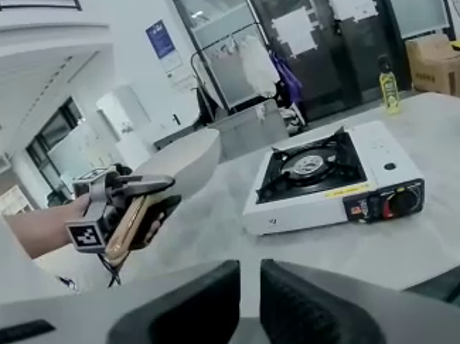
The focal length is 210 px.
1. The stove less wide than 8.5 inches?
no
